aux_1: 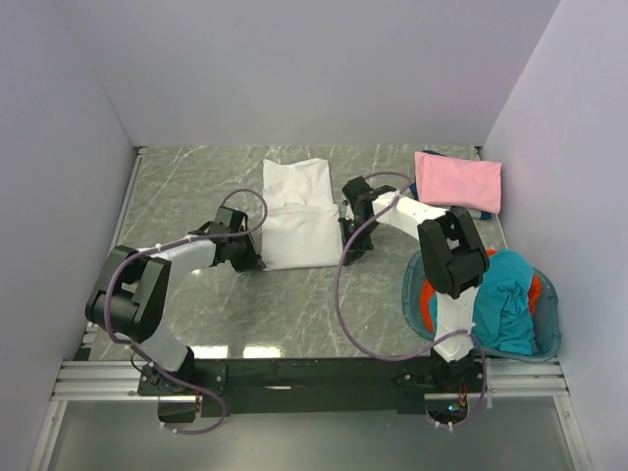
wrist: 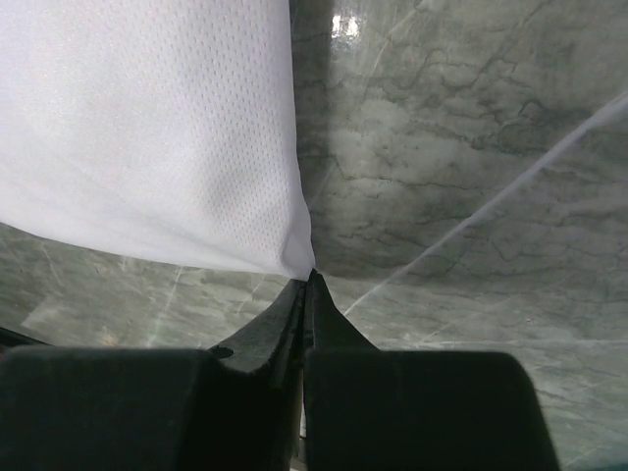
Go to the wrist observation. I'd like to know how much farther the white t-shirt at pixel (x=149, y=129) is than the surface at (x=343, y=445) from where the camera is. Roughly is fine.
3 inches
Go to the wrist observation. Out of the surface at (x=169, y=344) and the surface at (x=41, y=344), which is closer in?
the surface at (x=169, y=344)
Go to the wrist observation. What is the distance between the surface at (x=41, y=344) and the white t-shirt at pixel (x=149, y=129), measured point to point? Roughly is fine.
15 inches
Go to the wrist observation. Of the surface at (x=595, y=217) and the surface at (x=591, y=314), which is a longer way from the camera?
the surface at (x=591, y=314)
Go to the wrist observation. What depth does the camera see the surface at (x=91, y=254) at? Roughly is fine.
8 inches
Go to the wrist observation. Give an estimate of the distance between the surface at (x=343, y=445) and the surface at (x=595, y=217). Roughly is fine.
4 inches
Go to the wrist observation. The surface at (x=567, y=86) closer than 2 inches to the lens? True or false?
false
